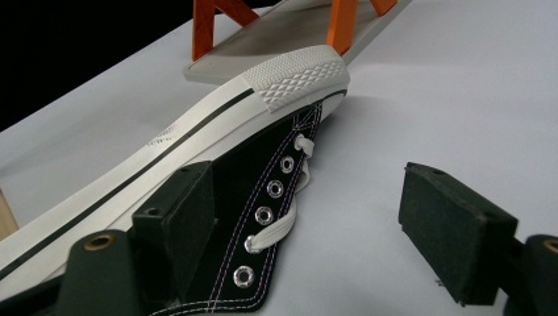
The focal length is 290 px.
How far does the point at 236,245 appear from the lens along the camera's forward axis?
0.479ft

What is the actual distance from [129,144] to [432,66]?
0.308 meters

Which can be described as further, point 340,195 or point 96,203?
point 340,195

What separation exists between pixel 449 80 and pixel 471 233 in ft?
0.602

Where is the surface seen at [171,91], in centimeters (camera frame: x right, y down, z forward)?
(-14.5, -9.2, 38.9)

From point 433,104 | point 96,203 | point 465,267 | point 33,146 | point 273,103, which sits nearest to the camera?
point 465,267

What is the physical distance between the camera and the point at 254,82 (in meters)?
0.151

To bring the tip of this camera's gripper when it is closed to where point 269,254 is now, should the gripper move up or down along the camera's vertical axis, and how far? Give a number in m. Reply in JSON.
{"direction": "down", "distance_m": 0.041}

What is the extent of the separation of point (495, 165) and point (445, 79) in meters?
0.091

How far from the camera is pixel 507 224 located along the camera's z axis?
0.211 feet

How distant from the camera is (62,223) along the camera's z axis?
0.122 meters

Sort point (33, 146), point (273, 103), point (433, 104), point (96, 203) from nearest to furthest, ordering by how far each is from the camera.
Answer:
point (96, 203) < point (273, 103) < point (433, 104) < point (33, 146)

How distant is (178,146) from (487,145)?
0.170 meters

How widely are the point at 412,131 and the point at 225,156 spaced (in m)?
0.126

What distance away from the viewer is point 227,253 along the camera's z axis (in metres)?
0.144

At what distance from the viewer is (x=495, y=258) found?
6.7 centimetres

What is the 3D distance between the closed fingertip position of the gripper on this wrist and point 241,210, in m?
0.053

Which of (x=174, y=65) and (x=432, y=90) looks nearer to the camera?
(x=432, y=90)

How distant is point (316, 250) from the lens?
15.0cm

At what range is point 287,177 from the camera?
168 mm

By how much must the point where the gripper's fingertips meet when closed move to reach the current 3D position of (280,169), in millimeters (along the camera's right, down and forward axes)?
(-7, -2, 54)

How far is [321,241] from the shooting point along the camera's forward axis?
0.501 feet

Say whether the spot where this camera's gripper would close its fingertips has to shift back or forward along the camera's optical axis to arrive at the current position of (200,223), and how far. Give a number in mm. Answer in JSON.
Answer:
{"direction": "back", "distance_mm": 25}

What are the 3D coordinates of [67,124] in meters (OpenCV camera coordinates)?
(-0.324, -0.053, 0.437)

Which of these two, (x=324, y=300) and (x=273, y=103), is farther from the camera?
(x=273, y=103)

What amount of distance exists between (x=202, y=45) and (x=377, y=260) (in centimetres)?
38.9

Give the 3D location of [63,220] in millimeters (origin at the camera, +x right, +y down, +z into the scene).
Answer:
(-93, 27, 123)
